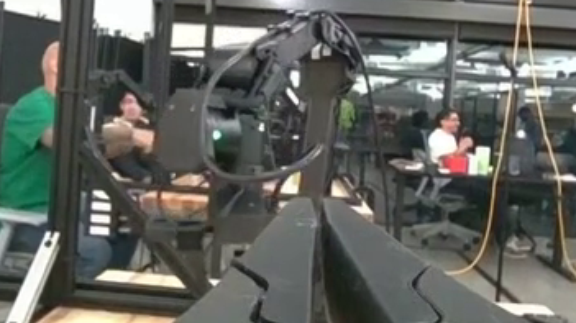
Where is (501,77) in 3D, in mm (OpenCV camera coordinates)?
(1717, -678, 4285)

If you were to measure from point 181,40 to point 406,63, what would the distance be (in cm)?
182.2

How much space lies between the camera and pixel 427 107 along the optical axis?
4329 mm

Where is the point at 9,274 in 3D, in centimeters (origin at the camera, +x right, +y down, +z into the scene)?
(-42.8, 17.3, 81.7)

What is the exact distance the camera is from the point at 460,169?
3662 mm

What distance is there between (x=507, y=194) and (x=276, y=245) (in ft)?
12.90

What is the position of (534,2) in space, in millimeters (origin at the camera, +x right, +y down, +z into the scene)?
(1952, -1265, 4184)

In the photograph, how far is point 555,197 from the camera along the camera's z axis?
3.84 m

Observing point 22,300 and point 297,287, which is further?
point 22,300

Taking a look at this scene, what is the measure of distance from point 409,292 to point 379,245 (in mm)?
15

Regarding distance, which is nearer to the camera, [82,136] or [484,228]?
[82,136]

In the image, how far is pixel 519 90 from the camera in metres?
4.24

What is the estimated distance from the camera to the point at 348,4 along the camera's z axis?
4.24m

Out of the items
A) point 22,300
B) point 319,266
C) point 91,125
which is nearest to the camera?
point 319,266

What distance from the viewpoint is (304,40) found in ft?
2.06

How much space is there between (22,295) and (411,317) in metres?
0.74

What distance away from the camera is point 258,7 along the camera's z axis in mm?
4270

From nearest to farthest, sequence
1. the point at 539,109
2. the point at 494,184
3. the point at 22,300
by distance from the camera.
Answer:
the point at 22,300 < the point at 494,184 < the point at 539,109

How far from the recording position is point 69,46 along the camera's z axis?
744 millimetres

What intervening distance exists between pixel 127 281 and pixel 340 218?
826 millimetres

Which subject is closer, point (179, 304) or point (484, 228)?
point (179, 304)

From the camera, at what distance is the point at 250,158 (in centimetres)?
53.9

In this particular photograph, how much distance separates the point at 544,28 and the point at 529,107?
2.180 feet
